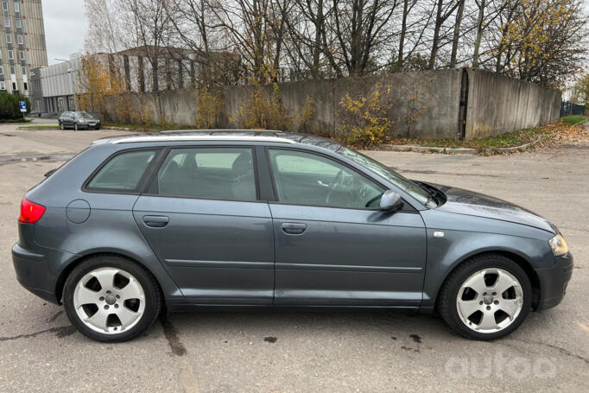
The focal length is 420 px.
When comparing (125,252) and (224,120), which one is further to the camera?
(224,120)

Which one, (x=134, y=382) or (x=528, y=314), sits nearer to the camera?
(x=134, y=382)

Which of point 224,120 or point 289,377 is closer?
point 289,377

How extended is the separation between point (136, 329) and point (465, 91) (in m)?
15.4

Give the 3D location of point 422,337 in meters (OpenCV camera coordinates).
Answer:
(0.97, 1.06, 3.20)

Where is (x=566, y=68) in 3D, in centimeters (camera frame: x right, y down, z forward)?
(1612, -756, 2509)

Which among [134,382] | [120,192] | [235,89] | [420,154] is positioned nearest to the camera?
[134,382]

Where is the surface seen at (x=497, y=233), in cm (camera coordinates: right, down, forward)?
(144, 26, 303)

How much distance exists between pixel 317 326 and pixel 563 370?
5.52ft

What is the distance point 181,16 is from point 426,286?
24.4 metres

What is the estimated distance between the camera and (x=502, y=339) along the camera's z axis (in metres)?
3.15

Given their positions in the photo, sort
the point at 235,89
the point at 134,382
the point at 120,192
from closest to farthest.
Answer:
the point at 134,382
the point at 120,192
the point at 235,89

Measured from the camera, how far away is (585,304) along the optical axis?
3672 mm

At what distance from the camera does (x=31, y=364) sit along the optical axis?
2.87 metres

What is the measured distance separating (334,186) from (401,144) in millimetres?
13517

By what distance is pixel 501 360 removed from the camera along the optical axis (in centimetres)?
289

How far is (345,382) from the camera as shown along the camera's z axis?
266cm

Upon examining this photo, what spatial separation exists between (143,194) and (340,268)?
5.07 ft

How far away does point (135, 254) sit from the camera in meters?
3.03

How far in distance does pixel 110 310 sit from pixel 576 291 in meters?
4.02

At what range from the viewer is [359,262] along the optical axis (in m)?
3.05

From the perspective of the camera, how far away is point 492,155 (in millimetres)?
14156

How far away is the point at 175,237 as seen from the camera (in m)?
3.04
